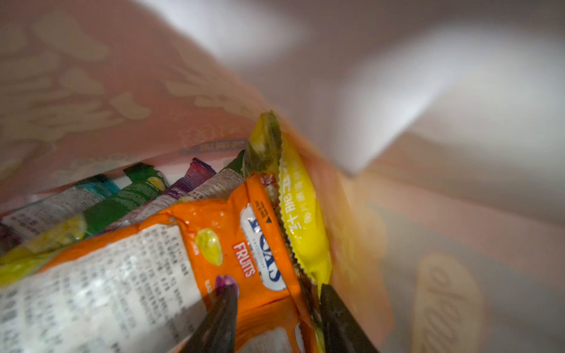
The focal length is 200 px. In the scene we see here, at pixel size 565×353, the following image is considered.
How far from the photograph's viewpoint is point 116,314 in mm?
71

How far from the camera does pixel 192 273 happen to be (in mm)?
83

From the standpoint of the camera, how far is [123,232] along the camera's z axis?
0.266 ft

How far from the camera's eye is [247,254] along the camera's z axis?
3.46 inches

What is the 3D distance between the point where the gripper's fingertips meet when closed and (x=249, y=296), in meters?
0.015

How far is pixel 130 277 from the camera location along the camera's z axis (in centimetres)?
7.5

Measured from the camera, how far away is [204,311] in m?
0.082

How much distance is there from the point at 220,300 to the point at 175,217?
38 millimetres

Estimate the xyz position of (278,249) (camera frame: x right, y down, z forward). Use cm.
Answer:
(0.0, 2.6, 8.7)

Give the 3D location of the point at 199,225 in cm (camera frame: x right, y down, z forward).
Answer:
(-3.5, 1.6, 8.8)

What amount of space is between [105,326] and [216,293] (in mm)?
38

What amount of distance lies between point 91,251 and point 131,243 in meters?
0.014

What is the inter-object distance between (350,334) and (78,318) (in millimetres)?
91

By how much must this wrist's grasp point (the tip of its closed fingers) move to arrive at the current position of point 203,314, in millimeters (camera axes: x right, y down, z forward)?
(-30, -1, -12)

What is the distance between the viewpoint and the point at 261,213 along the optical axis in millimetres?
88

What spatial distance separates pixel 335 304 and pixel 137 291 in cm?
7.6

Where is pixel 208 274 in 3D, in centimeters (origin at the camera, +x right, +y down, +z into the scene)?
(-3.0, 3.5, 8.5)

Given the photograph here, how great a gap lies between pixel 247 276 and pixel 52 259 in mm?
74

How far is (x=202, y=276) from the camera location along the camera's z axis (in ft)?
0.275

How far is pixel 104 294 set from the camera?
0.071 metres
